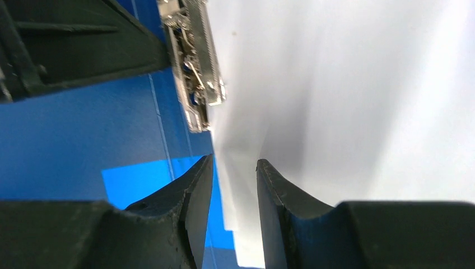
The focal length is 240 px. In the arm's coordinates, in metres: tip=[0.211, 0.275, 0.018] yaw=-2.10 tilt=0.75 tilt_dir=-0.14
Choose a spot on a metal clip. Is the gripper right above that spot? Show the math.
Metal clip: pixel (184, 14)
Spot straight below the gripper: (237, 159)
Error right in the picture ≈ -0.033 m
Error up in the picture ≈ 0.088 m
Picture right, in the arm's axes = (cos(yaw), sin(yaw)) = (cos(-2.10), sin(-2.10)) = (-0.505, -0.863)
Picture up, in the arm's axes = (-sin(yaw), cos(yaw)) = (0.863, -0.505)
Move = error right × picture right + error up × picture up = -0.033 × (-0.505, -0.863) + 0.088 × (0.863, -0.505) = (0.093, -0.016) m
New position = tip + move = (0.211, 0.275) + (0.093, -0.016) = (0.304, 0.259) m
Length of the move = √(0.093² + (-0.016)²) = 0.094 m
Lined up (within 0.02 m)? 0.094 ≥ 0.02, so no
